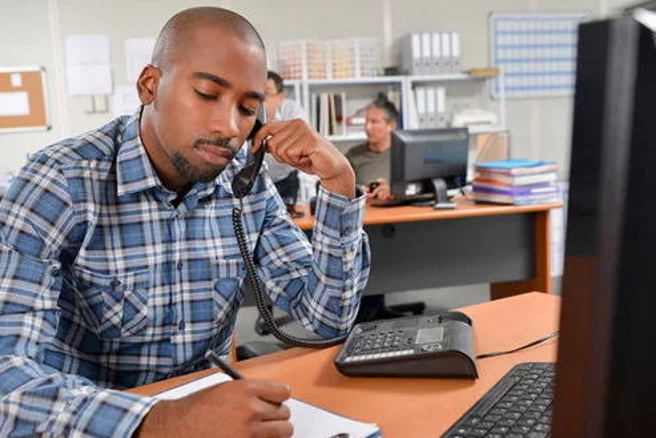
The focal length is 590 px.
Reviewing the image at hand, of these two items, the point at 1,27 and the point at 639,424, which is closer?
the point at 639,424

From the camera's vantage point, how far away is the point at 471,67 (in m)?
5.06

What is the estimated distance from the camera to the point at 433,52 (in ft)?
15.3

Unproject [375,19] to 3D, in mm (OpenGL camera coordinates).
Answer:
(391, 1639, -4875)

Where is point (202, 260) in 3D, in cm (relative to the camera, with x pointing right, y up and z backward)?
(-24, -8, -112)

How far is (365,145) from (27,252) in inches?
127

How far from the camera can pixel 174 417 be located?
2.13ft

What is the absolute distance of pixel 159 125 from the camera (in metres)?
1.09

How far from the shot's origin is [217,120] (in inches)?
40.7

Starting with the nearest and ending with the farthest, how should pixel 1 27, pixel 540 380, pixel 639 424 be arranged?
pixel 639 424 → pixel 540 380 → pixel 1 27

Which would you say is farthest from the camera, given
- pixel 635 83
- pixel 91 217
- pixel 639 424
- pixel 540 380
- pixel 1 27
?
pixel 1 27

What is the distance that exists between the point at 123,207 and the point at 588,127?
3.00 ft

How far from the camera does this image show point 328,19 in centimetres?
479

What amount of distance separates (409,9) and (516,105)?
125cm

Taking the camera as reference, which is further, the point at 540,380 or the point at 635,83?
the point at 540,380

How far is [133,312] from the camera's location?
105 cm

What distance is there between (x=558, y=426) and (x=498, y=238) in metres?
2.56

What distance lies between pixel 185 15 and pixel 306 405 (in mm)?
715

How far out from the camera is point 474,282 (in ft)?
9.22

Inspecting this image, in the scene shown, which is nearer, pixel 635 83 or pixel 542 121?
pixel 635 83

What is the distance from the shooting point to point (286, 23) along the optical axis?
15.4 ft

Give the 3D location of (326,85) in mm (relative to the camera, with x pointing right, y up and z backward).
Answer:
(-13, 1065, -4730)

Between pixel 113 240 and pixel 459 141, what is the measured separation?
84.3 inches
